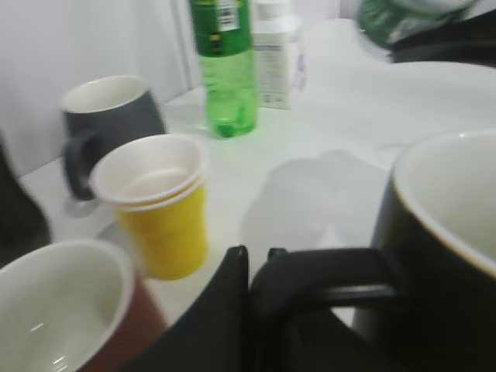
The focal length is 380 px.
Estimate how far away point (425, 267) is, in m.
0.071
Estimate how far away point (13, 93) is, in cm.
38.2
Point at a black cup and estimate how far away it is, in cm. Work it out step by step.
Position in the image: (111, 111)
Edges: (63, 151), (159, 113)
Size in the image = sqrt((159 - 63)^2 + (151 - 113)^2) = 103 px
Physical size: about 9.5 cm
Distance = focal length * physical size / size in the image = 380 * 9.5 / 103 = 35.0 cm
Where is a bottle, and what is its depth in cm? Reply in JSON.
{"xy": [221, 21], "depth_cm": 34.8}
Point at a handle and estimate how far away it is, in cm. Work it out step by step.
Position in the image: (76, 167)
Edges: (78, 198), (79, 135)
Size in the image = sqrt((79 - 78)^2 + (198 - 135)^2) = 63 px
Physical size: about 5.3 cm
Distance = focal length * physical size / size in the image = 380 * 5.3 / 63 = 32.0 cm
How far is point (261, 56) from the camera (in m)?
0.443
